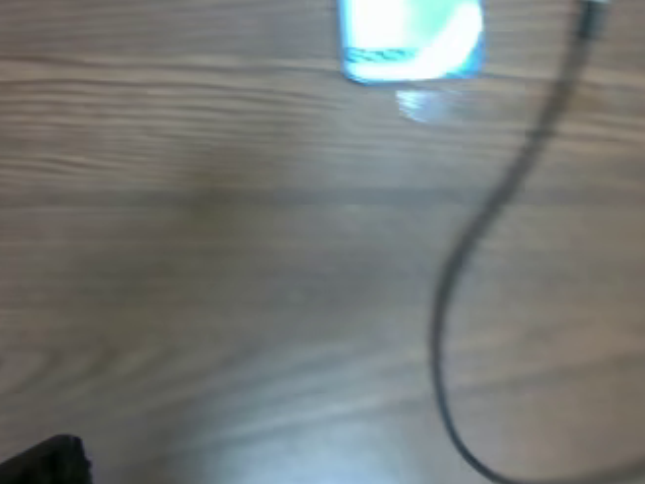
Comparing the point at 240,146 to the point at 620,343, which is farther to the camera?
the point at 620,343

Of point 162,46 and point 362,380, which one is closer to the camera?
point 162,46

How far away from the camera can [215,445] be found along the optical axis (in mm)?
393

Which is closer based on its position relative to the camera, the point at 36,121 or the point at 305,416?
the point at 36,121

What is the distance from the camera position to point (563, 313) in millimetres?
389

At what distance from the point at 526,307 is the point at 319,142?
0.16 meters

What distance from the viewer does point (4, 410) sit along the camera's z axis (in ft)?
1.26

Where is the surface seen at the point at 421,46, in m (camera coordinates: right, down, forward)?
(0.057, -0.110, 0.357)

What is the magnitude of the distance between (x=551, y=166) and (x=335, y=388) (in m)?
0.19

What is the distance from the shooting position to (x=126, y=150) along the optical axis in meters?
0.37

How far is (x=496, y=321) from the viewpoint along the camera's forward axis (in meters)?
0.39

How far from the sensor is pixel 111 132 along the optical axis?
36.5 centimetres

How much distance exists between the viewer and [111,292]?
0.38 metres

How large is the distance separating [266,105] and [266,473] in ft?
0.72

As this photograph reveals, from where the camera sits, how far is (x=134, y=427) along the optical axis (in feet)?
1.28

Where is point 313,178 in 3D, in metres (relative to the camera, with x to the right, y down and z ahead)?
(-0.004, -0.037, 0.372)

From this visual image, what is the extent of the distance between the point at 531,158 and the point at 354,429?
199 mm

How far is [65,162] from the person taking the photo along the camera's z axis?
1.202ft

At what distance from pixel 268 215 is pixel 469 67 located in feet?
0.47

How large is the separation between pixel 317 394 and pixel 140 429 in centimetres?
10.5

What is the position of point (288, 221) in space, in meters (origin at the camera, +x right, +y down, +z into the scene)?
(-0.019, -0.012, 0.375)
